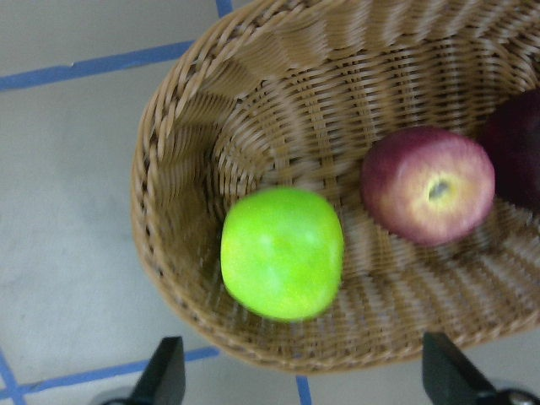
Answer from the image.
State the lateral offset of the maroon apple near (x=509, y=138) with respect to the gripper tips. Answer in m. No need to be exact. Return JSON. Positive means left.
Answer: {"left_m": -0.14}
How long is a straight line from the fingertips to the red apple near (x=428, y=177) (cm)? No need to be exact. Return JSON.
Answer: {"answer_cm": 12}
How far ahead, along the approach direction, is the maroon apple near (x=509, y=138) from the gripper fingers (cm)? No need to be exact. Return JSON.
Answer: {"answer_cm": 10}
